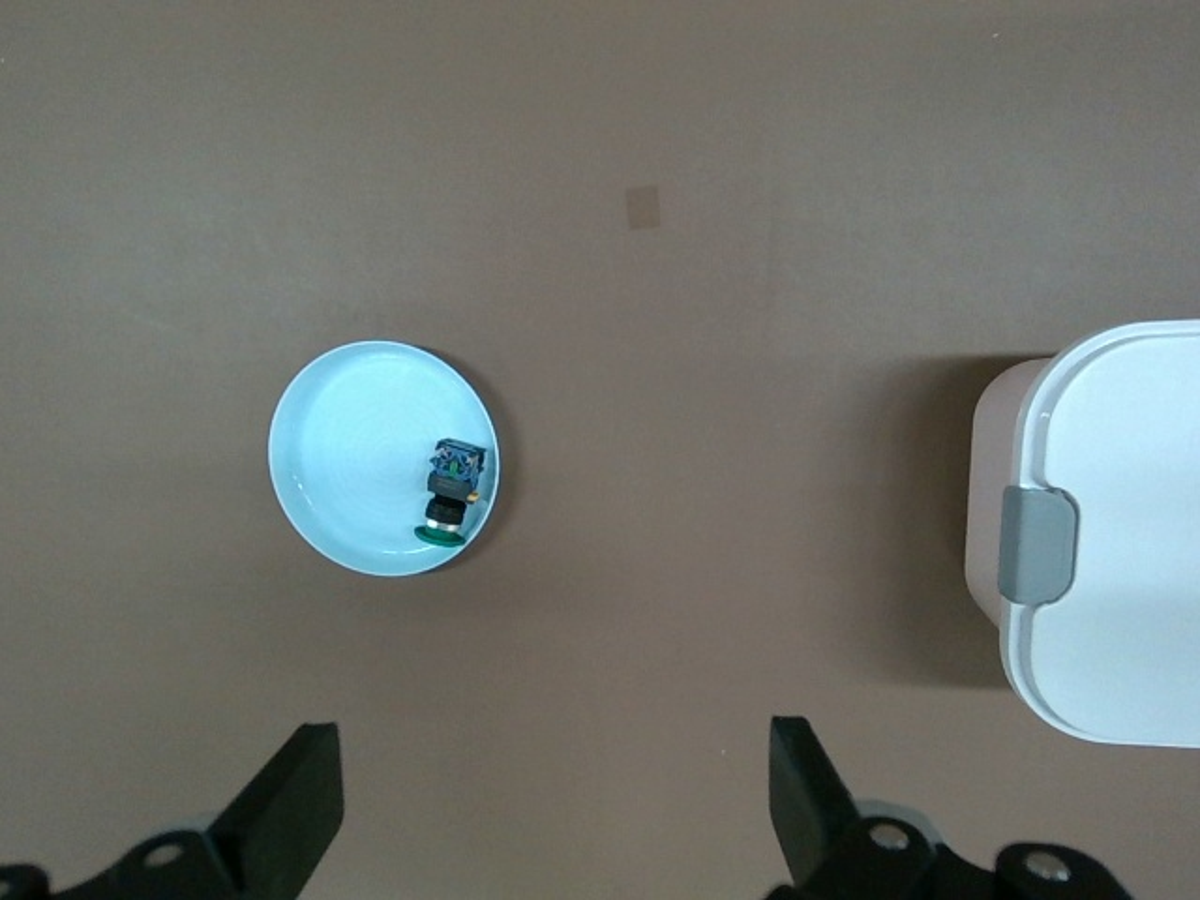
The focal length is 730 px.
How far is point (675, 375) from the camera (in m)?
0.546
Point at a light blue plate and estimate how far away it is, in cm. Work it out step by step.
Pixel: (360, 420)
Opposite edges: (384, 342), (384, 574)
Size in pixels = 574 - 342 = 232 px
Real size ≈ 18.2 cm
Depth = focal length * real size / size in pixels = 730 * 18.2 / 232 = 57.3 cm
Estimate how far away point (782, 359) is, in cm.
53.7
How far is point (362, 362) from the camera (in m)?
0.562
